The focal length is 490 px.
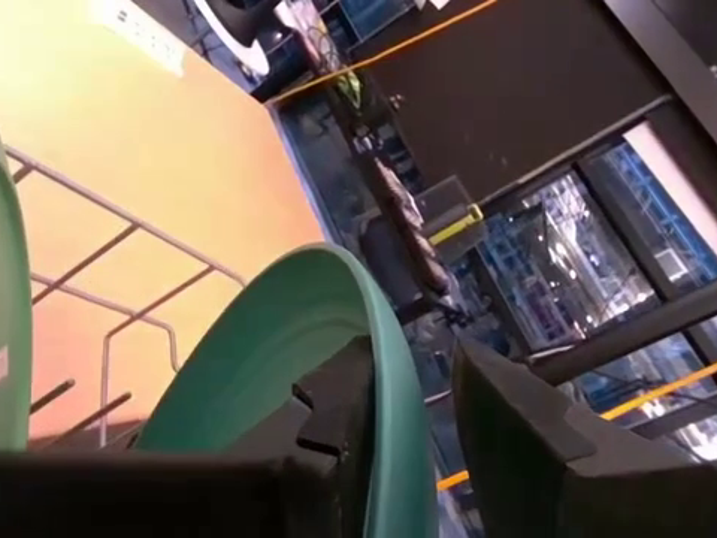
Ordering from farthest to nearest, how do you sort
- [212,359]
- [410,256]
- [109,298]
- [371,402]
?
[410,256] → [109,298] → [212,359] → [371,402]

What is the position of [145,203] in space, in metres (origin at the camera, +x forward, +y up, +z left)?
(0.558, 0.075, 0.246)

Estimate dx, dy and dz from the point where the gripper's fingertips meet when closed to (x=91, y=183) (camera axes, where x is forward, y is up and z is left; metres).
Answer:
(0.386, 0.109, 0.285)

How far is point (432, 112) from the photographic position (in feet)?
10.625

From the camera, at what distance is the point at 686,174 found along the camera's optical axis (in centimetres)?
270.7

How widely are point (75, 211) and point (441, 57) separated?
10.521ft

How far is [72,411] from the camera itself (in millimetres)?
351

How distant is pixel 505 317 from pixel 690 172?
1.334 metres

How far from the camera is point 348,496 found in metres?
0.069

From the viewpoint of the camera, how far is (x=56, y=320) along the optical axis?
37.4cm

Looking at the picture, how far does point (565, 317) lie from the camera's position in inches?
119.96

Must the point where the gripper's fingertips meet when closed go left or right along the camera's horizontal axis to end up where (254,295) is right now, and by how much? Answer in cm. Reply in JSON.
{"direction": "left", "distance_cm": 4.8}

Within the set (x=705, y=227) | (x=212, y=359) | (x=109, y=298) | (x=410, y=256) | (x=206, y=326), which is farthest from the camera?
(x=705, y=227)

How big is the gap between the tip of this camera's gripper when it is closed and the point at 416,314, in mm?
1734

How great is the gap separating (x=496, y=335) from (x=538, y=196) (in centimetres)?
96.3

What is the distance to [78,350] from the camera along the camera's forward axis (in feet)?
1.242

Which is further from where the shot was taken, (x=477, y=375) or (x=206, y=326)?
(x=206, y=326)

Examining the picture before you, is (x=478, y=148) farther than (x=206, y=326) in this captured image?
Yes

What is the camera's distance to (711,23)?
2.694 meters

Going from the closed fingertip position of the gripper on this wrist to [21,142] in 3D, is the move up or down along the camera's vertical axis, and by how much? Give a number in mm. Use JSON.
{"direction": "up", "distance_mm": 136}

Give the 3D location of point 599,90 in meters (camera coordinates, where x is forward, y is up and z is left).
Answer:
(2.920, 1.081, -1.461)

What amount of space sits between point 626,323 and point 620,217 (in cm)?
255.1

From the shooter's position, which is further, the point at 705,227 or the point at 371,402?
the point at 705,227

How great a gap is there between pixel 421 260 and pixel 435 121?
190.4 centimetres

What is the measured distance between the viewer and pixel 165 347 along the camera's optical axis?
464mm

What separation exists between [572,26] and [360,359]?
3530 millimetres

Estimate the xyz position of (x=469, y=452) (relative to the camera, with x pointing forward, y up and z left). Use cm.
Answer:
(9.1, -3.5, -2.1)
